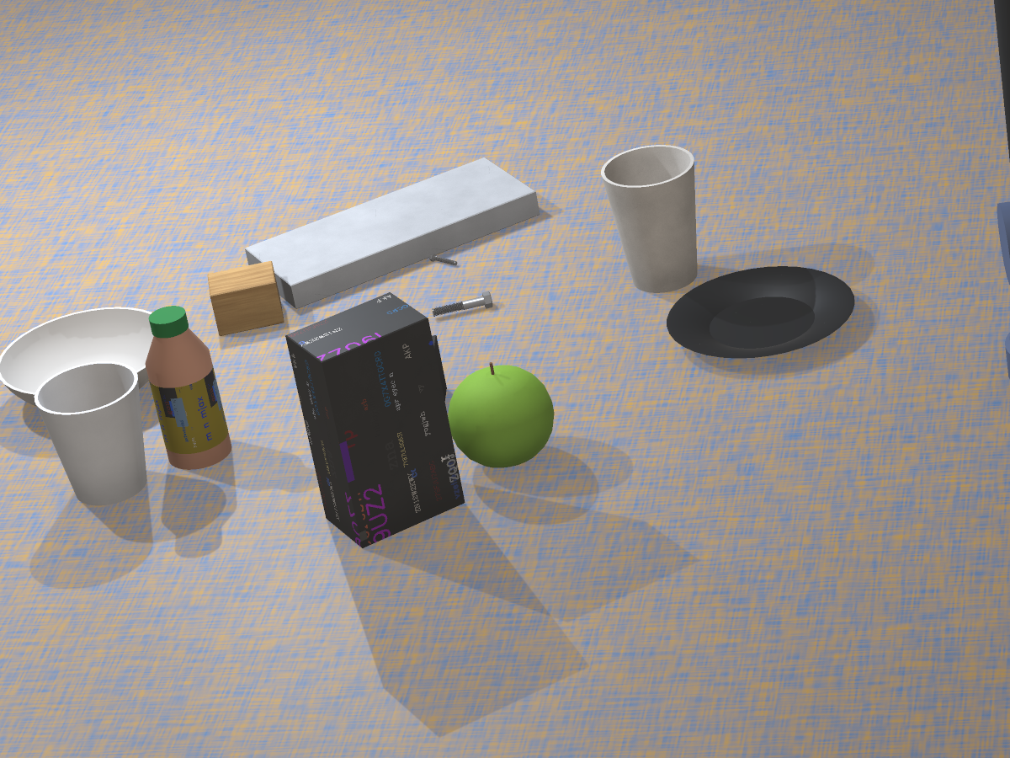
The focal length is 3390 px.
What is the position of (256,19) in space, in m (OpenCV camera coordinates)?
(-0.263, -0.379, 3.583)

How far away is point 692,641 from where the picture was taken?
2419mm

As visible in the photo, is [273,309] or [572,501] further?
[273,309]

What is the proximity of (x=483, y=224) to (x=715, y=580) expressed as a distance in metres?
0.647

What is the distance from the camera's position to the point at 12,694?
2.506 metres

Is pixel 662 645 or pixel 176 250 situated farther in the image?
pixel 176 250

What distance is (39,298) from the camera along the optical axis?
3.082m

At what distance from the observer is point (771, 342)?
109.26 inches

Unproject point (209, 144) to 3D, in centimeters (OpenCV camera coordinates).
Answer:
(-28.9, -22.9, 332.0)

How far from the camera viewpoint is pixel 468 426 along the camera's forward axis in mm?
2639

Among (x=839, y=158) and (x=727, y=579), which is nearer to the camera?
(x=727, y=579)

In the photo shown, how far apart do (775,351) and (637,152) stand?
25.5 centimetres

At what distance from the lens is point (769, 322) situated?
2806 mm

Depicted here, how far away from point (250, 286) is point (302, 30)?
2.166 feet

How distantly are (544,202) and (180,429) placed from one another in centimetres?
49.7

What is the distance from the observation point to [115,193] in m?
3.256

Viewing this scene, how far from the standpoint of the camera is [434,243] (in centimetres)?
302.0
